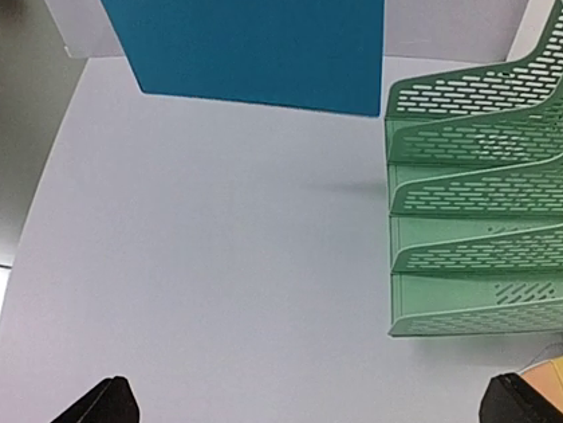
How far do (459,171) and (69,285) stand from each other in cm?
63.6

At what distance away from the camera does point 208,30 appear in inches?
17.61

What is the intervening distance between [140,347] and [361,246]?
0.371 m

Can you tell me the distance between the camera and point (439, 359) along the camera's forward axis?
60.3cm

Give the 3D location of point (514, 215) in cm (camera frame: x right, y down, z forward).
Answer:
(31.3, 1.0, 56.1)

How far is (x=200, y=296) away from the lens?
0.678m

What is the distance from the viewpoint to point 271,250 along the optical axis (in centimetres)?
70.6

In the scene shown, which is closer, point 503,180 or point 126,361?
point 503,180

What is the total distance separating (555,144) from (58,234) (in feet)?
2.643

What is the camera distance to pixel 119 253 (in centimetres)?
72.2

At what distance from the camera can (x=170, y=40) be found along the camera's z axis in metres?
0.473

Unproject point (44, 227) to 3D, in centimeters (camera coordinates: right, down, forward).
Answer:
(-43.0, 3.5, 75.6)

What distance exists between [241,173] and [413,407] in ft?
1.518

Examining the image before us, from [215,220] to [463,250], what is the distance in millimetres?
404

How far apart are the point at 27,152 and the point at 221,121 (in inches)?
17.06

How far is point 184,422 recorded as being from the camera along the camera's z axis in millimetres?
589

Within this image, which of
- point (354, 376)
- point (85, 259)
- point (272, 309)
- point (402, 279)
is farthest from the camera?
point (85, 259)

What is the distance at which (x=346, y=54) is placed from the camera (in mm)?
437

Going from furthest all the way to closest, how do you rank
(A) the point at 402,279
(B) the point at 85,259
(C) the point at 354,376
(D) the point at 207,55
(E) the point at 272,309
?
(B) the point at 85,259
(E) the point at 272,309
(C) the point at 354,376
(A) the point at 402,279
(D) the point at 207,55

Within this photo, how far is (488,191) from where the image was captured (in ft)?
1.694

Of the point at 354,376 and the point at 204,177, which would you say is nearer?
the point at 354,376

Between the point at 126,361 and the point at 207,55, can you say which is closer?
the point at 207,55

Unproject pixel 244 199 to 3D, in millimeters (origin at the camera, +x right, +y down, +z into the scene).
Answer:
(-61, -20, 752)
